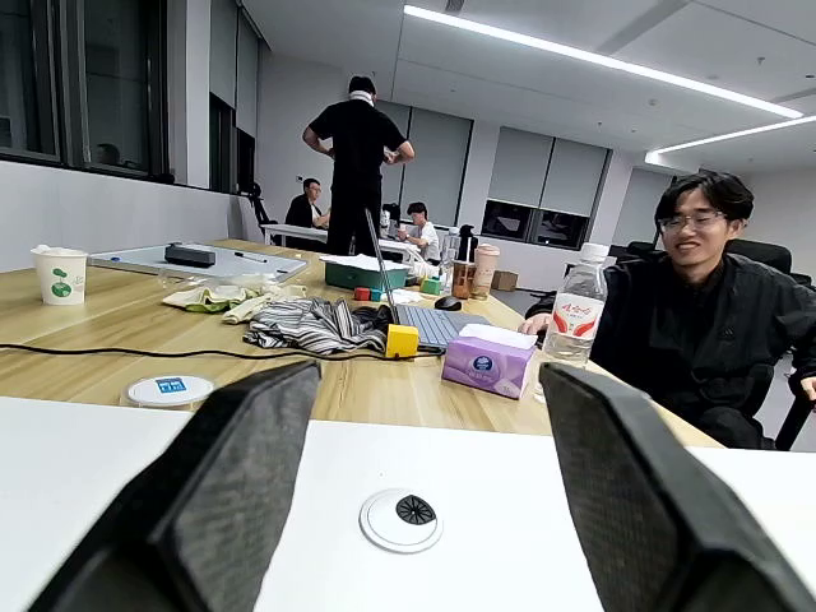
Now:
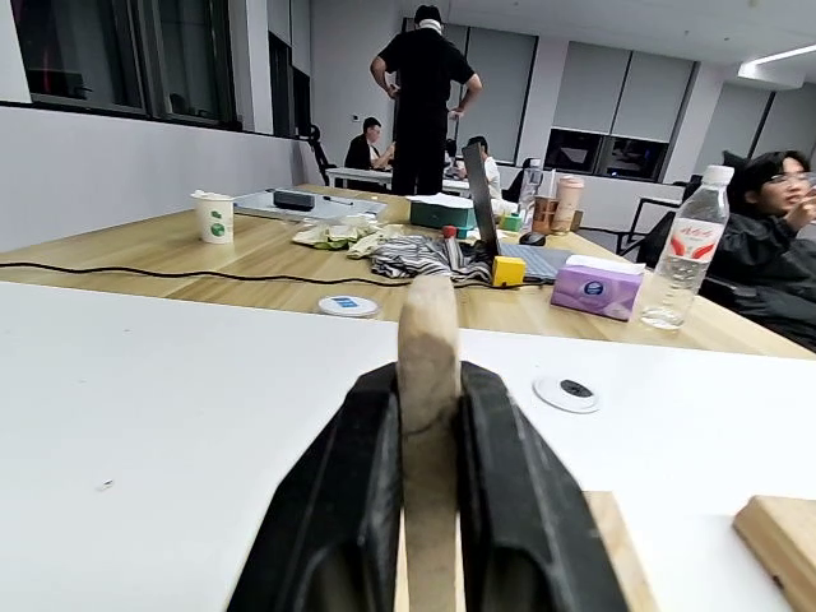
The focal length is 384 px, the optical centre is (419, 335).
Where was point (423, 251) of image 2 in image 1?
[307, 318]
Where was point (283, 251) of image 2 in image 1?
[142, 315]
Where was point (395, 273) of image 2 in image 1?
[270, 342]
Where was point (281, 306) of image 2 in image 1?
[78, 393]
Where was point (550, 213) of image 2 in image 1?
[468, 278]
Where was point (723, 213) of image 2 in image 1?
[601, 290]
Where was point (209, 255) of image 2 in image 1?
[33, 321]
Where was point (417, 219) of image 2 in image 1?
[332, 280]
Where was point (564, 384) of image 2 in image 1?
[403, 503]
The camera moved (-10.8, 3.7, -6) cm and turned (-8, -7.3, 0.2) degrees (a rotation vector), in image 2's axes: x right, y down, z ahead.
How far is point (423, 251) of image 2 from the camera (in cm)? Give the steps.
Same point in image 1: (307, 318)
Lens distortion: small
With the camera's turn undone = (307, 318) rotated by (8, 7.3, -0.2) degrees = (357, 265)
Disparity in x = 357 − 423 = -66 px
Pixels from centre = 357 − 419 = -62 px
Depth = (focal length × move right − pixels from centre × move ahead) / disparity = (384 × (-10.8) − (-62) × (-6)) / (-66) = (-4147.2 − 372) / (-66) = -4519.2 / (-66) = 68.5 cm
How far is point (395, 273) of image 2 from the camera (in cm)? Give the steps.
Same point in image 1: (270, 342)
Lens distortion: small
With the camera's turn undone = (270, 342) rotated by (8, 7.3, -0.2) degrees = (323, 289)
Disparity in x = 323 − 395 = -72 px
Pixels from centre = 323 − 419 = -96 px
Depth = (focal length × move right − pixels from centre × move ahead) / disparity = (384 × (-10.8) − (-96) × (-6)) / (-72) = (-4147.2 − 576) / (-72) = -4723.2 / (-72) = 65.6 cm
